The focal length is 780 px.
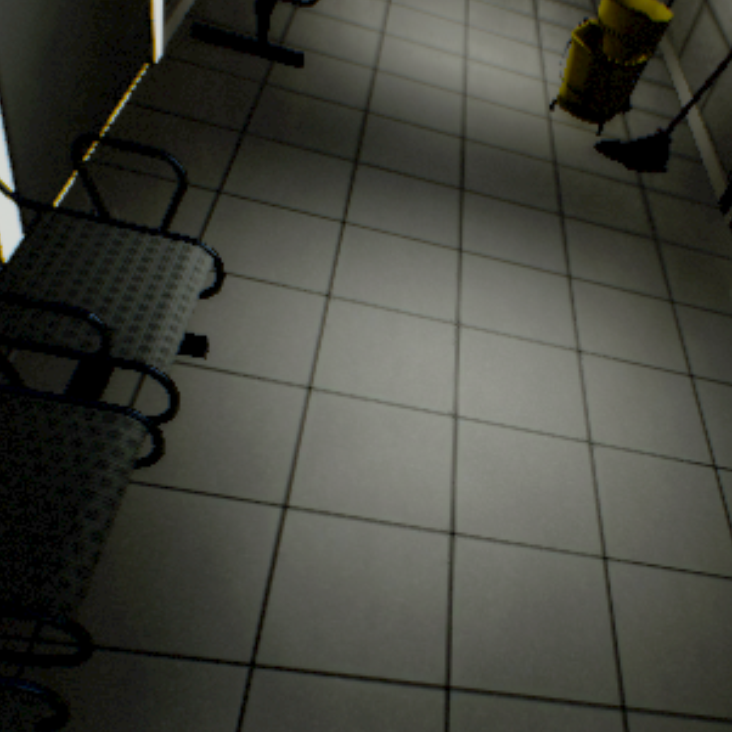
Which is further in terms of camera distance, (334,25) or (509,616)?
(334,25)

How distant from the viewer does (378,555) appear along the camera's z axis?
2216mm

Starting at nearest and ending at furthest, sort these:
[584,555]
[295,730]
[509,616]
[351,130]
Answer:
[295,730] → [509,616] → [584,555] → [351,130]

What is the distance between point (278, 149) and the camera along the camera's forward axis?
372cm

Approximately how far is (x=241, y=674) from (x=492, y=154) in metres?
3.03

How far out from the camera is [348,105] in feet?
13.6

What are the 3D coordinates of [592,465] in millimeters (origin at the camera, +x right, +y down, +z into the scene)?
(798, 352, 2617)

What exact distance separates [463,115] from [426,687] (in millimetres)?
3259

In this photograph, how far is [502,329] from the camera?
3.08 metres

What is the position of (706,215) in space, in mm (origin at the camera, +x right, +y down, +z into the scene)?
(1862, -811, 4129)

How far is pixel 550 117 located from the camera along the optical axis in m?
4.57

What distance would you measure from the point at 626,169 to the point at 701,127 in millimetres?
840

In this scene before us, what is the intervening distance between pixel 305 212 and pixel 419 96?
1.40 metres

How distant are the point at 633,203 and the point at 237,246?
2.13 m

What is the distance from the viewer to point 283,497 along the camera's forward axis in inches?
91.4

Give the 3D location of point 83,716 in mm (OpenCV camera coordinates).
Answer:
(-626, 799, 1791)

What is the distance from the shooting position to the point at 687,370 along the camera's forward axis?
3.11 metres

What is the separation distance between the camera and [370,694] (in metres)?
1.91

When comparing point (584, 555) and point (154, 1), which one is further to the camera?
point (154, 1)

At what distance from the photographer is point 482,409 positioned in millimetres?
2730

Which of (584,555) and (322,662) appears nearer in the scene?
(322,662)

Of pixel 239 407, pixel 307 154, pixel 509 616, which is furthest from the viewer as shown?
pixel 307 154

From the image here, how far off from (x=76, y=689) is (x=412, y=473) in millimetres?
1104
